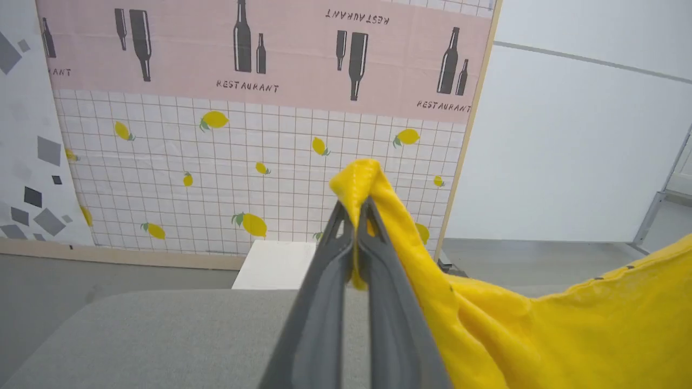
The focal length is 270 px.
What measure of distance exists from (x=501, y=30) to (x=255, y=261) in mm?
1167

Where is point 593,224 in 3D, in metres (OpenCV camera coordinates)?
(1.223, 0.198, 1.247)

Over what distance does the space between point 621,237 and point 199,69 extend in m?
2.015

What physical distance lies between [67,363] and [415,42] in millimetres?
952

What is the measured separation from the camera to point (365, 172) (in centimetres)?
10.1

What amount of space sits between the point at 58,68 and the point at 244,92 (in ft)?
1.716

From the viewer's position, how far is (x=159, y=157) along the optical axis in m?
0.818

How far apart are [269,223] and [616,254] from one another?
176.4 cm

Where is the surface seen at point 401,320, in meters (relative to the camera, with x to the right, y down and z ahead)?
(0.013, 0.030, 0.058)

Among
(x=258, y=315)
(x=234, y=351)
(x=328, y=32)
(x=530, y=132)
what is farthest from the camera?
(x=530, y=132)

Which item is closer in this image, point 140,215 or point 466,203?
point 140,215

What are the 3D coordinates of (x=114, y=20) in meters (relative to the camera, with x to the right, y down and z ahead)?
(-0.610, -0.435, 0.669)

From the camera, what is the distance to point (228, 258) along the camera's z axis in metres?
0.978

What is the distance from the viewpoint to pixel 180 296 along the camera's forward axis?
1.407 ft

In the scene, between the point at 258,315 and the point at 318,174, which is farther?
the point at 318,174

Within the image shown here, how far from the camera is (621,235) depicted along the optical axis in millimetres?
1289

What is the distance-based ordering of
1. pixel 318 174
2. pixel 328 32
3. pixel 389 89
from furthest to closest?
pixel 318 174, pixel 389 89, pixel 328 32

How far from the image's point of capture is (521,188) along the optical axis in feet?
3.747

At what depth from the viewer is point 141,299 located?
16.44 inches

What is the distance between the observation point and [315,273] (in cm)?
7.0

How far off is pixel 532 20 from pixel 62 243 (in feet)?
6.197

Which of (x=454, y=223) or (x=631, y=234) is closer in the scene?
(x=454, y=223)

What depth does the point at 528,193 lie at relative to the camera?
45.46 inches
